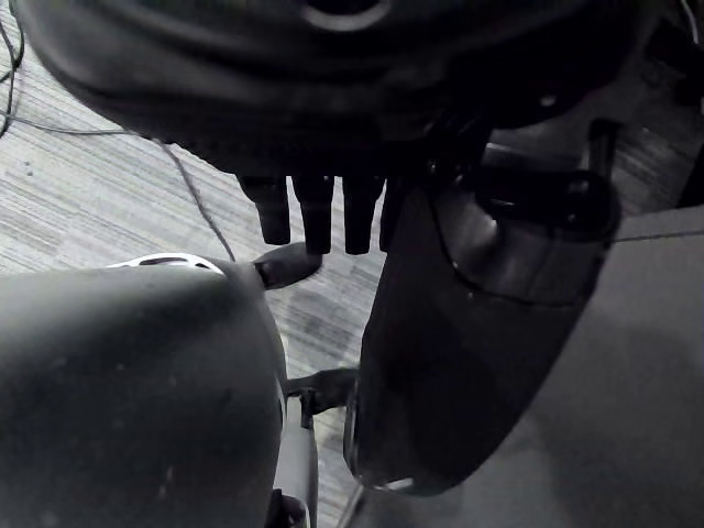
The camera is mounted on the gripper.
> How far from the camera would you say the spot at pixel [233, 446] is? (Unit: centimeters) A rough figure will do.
9 cm
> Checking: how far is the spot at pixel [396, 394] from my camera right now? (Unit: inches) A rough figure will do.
3 in
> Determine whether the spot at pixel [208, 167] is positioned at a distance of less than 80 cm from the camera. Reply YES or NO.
YES
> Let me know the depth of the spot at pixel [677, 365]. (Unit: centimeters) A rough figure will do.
12 cm
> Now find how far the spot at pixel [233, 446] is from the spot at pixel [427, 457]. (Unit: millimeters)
52 mm
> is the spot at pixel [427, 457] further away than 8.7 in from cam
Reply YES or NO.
NO
